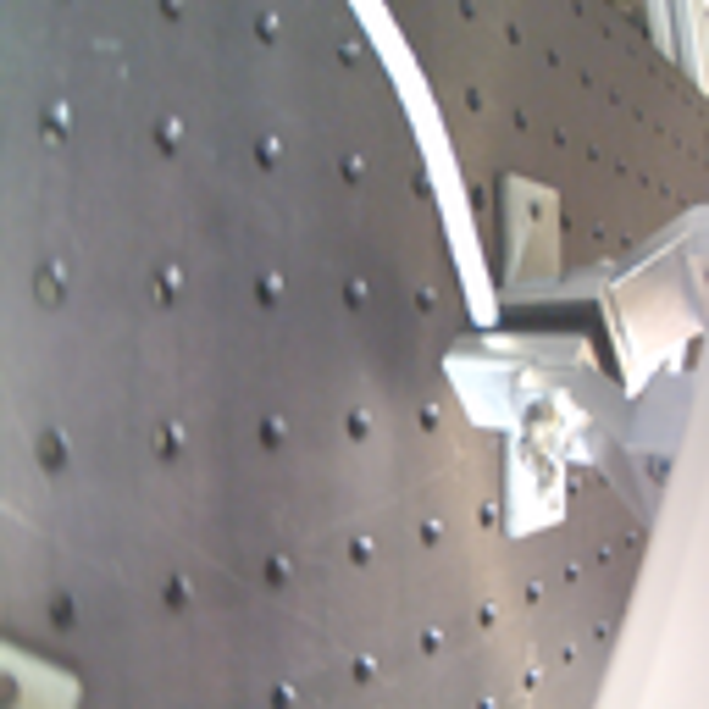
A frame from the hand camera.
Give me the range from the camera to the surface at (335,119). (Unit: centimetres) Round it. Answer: 14
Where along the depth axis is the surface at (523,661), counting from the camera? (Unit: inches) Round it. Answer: 7
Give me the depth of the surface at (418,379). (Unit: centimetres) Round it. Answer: 16
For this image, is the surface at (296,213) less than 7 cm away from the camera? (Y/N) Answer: N
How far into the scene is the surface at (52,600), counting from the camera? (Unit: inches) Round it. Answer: 4
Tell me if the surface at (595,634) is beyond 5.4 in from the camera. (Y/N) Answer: Y
